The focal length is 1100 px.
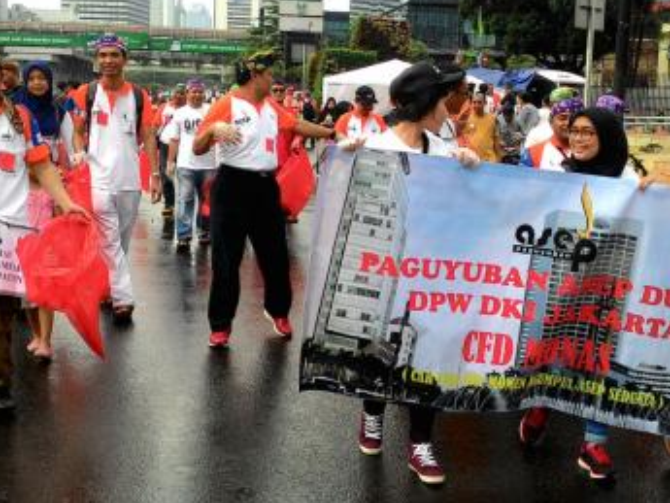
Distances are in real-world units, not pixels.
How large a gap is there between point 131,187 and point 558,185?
12.2 ft

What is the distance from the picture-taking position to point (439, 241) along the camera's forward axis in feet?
14.8

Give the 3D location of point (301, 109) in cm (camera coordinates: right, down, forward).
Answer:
(-95, -409, 3163)

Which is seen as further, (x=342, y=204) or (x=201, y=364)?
(x=201, y=364)

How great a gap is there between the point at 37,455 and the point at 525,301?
2.21 metres

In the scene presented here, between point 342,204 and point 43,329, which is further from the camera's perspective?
point 43,329

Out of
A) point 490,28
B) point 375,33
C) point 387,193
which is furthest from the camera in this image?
point 375,33

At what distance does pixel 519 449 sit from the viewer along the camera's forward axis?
16.9ft

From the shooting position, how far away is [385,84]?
1040 inches

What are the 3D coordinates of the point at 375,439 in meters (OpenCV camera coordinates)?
(0.18, 0.84, 4.89)

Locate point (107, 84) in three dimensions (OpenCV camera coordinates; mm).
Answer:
(-1504, -1107, 7293)

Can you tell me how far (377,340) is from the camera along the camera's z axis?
4498 mm

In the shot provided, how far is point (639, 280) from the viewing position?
14.9 feet

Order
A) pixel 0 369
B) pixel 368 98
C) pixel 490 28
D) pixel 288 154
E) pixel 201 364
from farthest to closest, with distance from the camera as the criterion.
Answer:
pixel 490 28
pixel 368 98
pixel 288 154
pixel 201 364
pixel 0 369

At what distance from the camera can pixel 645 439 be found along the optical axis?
5370 mm

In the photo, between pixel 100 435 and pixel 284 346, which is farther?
pixel 284 346

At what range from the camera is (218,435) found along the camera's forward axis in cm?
516

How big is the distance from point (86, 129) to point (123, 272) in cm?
104

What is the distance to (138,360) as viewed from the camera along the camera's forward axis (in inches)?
258

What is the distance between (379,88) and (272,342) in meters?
20.8

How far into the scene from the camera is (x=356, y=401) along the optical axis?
19.0ft

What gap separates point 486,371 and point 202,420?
158 centimetres

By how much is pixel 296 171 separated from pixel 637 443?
3930 millimetres
